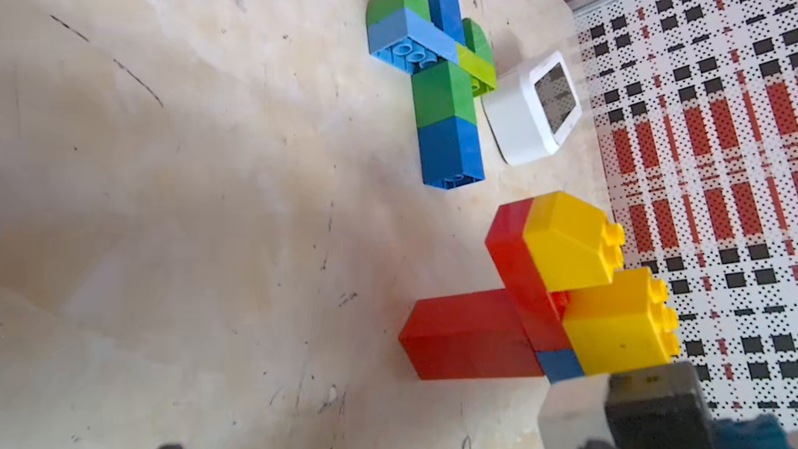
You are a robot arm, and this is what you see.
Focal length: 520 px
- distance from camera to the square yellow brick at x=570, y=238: 9 inches
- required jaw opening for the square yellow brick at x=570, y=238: 2 inches
